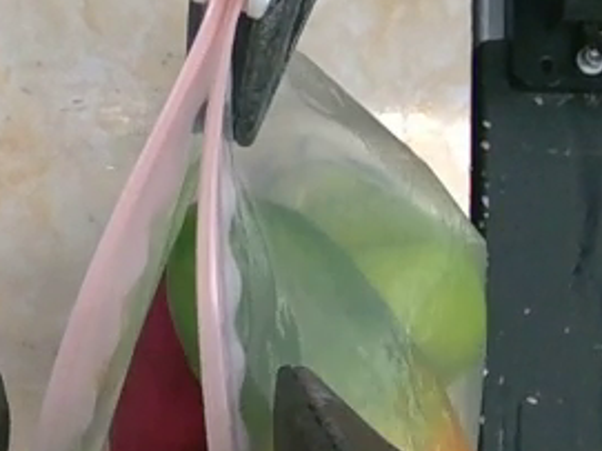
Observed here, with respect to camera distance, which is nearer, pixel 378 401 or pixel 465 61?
pixel 378 401

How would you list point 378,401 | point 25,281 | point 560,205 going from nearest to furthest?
1. point 378,401
2. point 25,281
3. point 560,205

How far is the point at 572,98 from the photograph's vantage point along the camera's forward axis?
0.47m

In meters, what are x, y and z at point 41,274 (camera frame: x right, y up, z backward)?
(-0.115, -0.021, -0.411)

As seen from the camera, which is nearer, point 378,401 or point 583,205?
point 378,401

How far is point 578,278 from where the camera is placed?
0.46 m

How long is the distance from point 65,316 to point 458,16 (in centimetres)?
22.8

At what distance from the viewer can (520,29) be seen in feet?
1.51

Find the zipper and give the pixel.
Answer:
(149, 212)

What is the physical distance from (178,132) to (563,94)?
36.7 centimetres

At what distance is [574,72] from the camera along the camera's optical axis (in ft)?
1.51

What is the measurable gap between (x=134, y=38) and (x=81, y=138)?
0.05m

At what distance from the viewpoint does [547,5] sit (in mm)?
464

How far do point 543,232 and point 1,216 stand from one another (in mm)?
243

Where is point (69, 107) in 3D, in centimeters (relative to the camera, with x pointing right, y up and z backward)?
(-10.4, 5.3, -42.4)

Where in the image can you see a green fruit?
[412,289]

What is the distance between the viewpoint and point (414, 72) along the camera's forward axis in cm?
45.9

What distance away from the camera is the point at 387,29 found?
459 mm

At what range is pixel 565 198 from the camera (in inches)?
18.06
